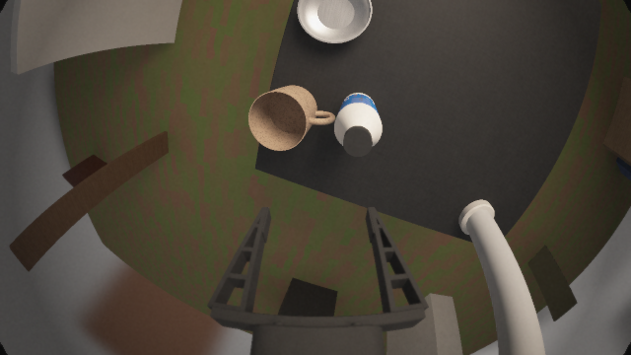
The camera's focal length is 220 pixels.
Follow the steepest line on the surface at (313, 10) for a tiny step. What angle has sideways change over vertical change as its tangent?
66°.

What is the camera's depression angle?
59°.

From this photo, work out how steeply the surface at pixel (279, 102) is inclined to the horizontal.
0°.

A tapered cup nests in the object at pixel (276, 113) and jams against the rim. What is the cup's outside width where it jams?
3.5 inches.

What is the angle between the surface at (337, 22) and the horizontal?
0°.

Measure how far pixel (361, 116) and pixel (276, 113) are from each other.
7.8 inches.

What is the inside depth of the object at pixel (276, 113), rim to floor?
3.1 inches.

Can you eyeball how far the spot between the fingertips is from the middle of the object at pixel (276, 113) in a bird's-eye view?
3.7 inches.

